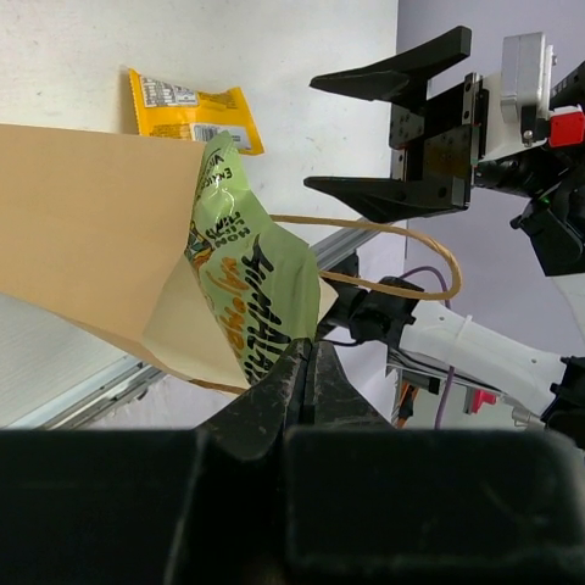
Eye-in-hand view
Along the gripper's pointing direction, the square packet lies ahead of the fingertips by 0.030 metres.
